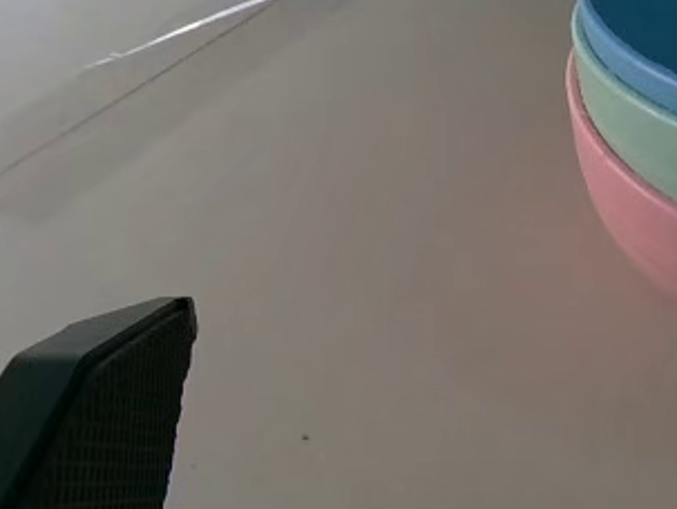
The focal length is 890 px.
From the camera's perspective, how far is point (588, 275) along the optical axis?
0.767 feet

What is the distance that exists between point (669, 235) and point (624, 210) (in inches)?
0.53

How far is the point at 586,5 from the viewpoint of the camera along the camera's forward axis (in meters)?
0.196

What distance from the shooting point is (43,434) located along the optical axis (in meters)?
0.070

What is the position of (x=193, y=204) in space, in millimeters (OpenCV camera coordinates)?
(-44, -16, 278)

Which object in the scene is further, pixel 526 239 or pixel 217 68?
pixel 217 68

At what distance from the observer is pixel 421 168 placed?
10.89 inches

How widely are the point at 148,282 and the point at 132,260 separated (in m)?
0.012

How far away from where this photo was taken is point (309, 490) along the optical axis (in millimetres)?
199

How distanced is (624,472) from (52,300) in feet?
0.530

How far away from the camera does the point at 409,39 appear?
33.4cm

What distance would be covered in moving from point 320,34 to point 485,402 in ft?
0.611

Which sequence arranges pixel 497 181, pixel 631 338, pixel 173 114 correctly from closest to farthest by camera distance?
pixel 631 338
pixel 497 181
pixel 173 114

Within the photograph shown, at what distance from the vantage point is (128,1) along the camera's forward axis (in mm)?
381

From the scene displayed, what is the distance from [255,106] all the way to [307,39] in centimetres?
4.6

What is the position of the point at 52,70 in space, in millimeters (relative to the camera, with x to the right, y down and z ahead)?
(-109, -71, 347)

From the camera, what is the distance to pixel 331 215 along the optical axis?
26.6 centimetres

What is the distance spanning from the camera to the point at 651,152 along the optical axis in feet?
0.587

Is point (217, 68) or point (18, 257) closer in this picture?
point (18, 257)

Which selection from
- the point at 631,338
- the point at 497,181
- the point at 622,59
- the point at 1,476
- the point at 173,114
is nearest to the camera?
the point at 1,476

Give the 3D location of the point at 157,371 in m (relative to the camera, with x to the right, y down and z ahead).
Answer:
(-0.018, 0.012, 0.092)

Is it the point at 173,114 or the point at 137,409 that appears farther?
the point at 173,114

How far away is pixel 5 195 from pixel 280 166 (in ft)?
0.295
